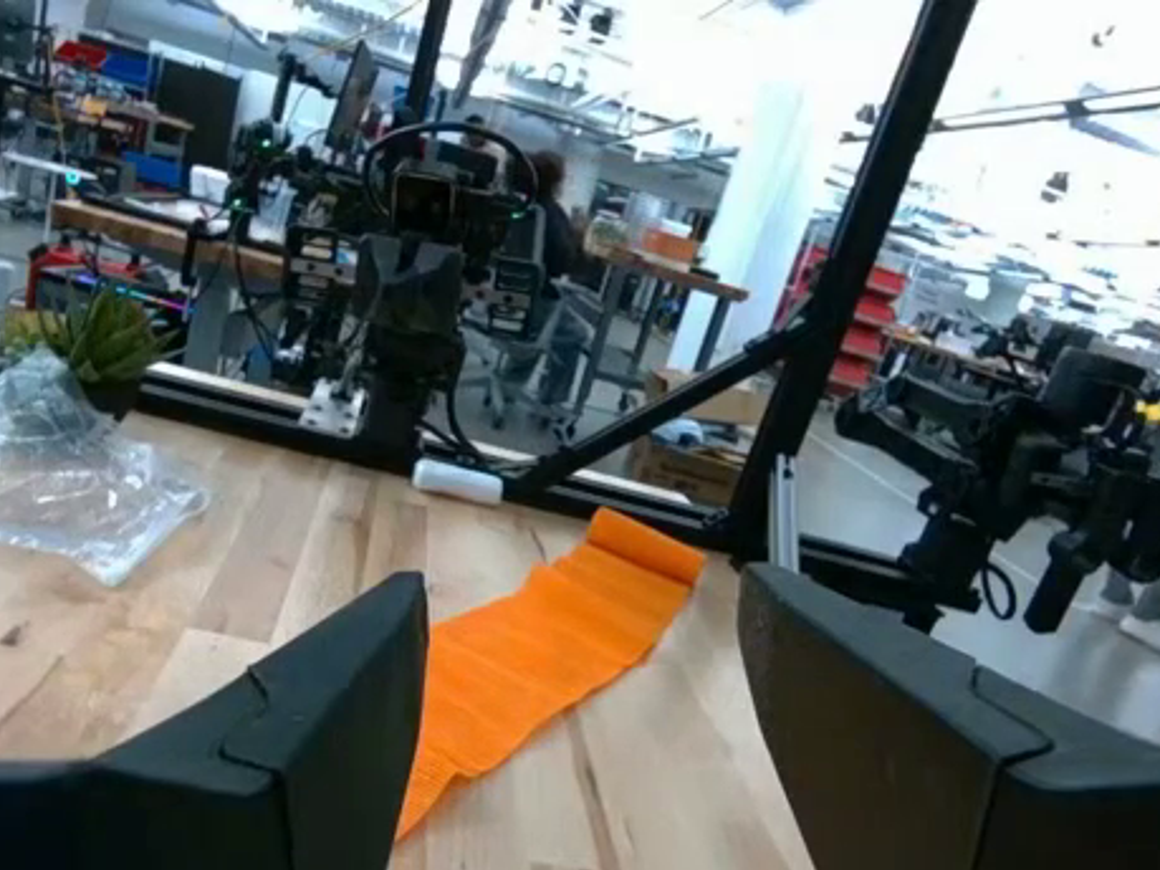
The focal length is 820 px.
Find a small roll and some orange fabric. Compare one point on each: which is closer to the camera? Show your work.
Small roll: at (446, 479), depth ≈ 74.8 cm
Orange fabric: at (547, 643), depth ≈ 53.6 cm
Comparison: 53.6 < 74.8
Closer: orange fabric
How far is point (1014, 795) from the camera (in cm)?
5.7
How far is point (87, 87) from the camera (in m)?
3.95
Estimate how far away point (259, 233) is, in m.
2.34
